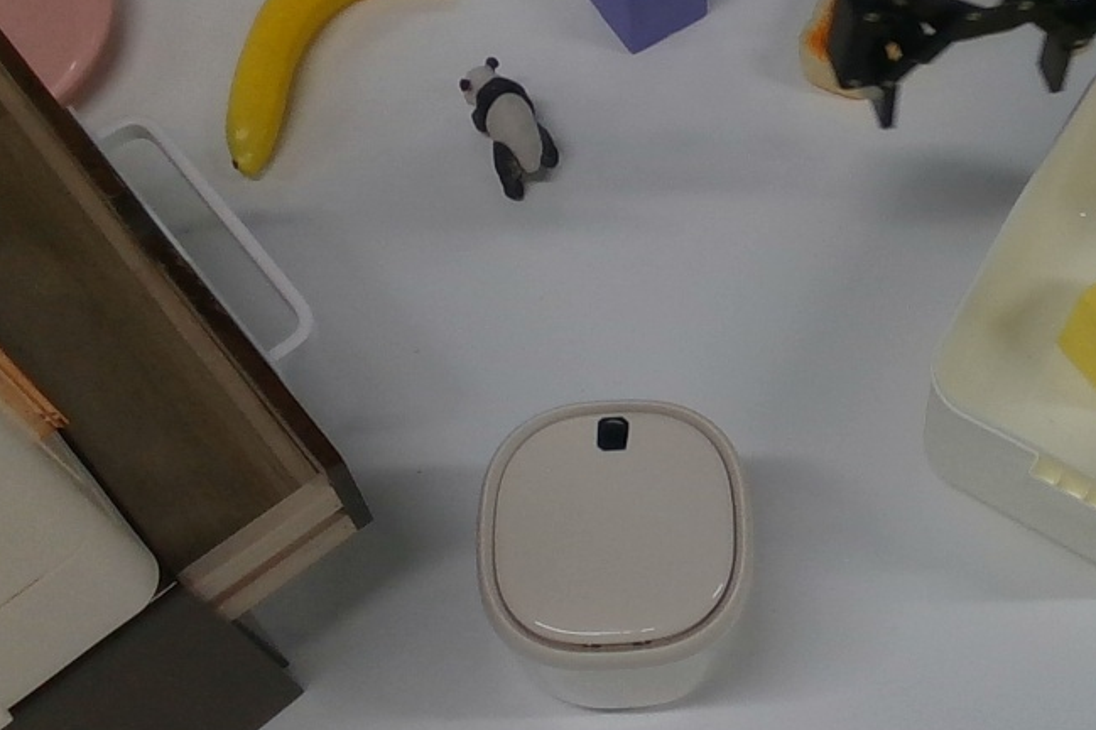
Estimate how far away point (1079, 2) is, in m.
0.750
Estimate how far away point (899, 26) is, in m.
0.727
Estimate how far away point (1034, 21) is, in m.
0.718
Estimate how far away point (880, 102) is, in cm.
76.3
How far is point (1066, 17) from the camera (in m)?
0.724
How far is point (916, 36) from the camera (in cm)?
72.5
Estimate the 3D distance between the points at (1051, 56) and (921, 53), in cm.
9.2
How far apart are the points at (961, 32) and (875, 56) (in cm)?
4.6
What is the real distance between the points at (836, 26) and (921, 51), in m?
0.042
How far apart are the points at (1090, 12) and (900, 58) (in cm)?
10.1
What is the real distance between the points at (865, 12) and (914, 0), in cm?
2.5
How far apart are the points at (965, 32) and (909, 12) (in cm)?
3.0
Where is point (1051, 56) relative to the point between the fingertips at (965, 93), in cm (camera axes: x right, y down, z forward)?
4.3, -1.7, -1.2
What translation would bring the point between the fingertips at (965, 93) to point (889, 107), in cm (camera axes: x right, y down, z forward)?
-4.2, 1.1, -2.6
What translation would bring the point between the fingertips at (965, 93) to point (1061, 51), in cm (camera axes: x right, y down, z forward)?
4.5, -1.7, -2.9
